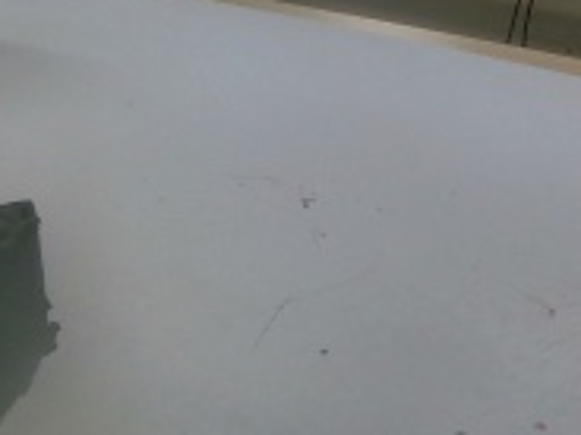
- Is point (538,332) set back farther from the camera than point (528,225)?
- No
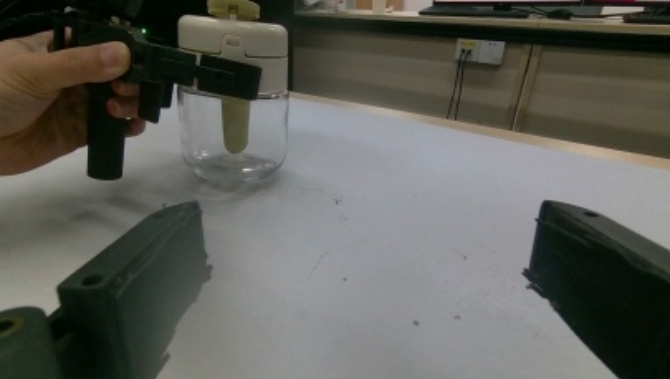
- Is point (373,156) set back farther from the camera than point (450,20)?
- No
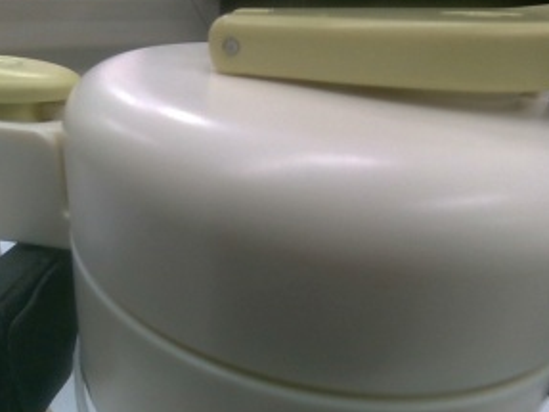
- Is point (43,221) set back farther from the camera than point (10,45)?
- No
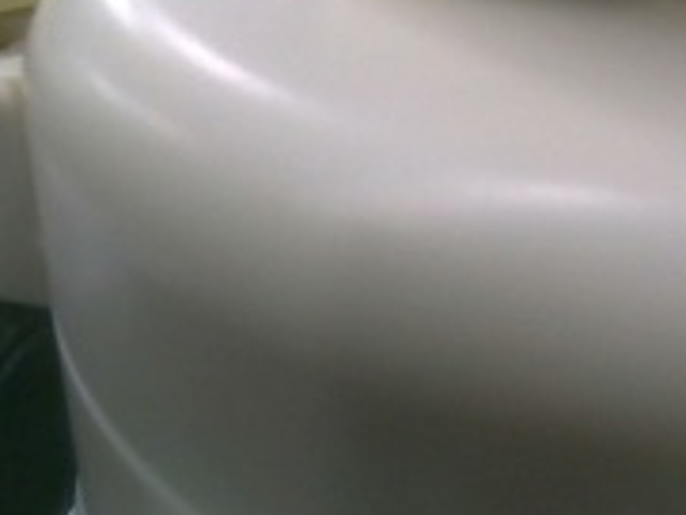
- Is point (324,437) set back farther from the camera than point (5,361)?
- No
